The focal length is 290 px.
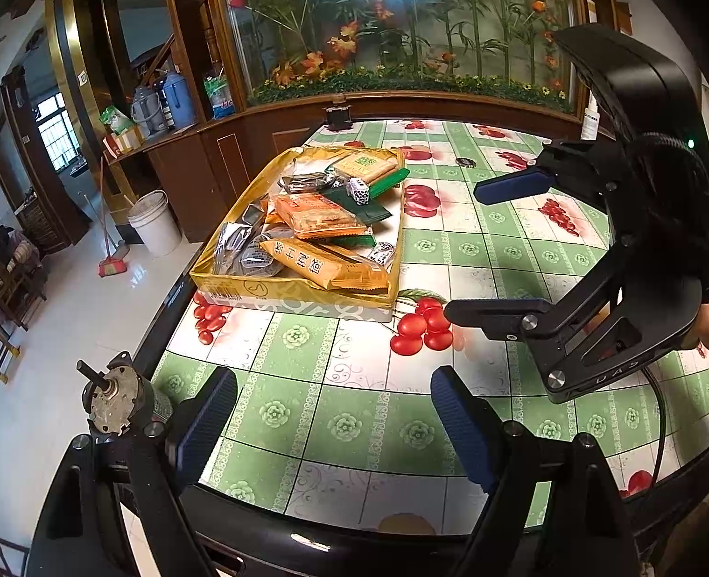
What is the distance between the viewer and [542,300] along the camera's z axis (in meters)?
0.104

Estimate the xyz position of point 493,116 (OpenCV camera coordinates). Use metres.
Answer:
(0.678, -0.814, 1.081)

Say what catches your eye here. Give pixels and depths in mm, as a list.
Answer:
- orange cracker packet (319, 214): 250 mm
- shallow gold tray (296, 294): 226 mm
- small grey motor (113, 400): 134 mm
- cherry-patterned table (347, 405): 187 mm
- white bucket (153, 221): 1455 mm
- small black box (338, 116): 600 mm

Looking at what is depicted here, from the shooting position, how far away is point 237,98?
1.140m

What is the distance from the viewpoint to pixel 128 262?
1648 mm

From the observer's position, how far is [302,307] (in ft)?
0.778

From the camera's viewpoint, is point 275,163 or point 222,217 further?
point 222,217

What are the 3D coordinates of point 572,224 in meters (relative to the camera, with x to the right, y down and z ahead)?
(0.305, -0.089, 0.309)

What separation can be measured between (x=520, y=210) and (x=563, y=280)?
132mm

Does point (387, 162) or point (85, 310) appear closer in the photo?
point (387, 162)

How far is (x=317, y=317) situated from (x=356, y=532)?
172mm

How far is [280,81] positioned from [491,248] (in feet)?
4.547

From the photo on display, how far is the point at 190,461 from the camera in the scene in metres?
0.062

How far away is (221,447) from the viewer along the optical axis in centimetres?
16.6

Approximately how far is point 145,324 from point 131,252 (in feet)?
3.068

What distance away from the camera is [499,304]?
0.385ft

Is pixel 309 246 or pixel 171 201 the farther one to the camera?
pixel 171 201

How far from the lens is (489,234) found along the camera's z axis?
11.91 inches
